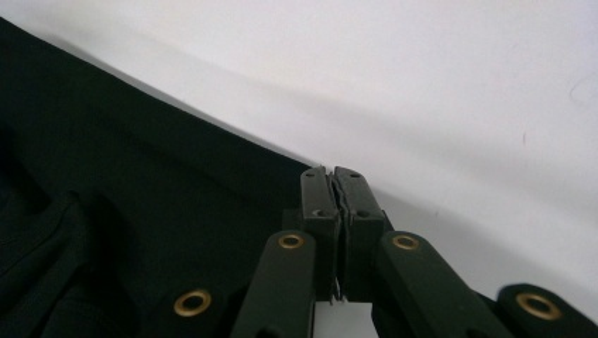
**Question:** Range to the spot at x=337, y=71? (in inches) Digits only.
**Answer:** 8.1

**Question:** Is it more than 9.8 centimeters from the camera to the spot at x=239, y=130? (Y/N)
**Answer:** Y

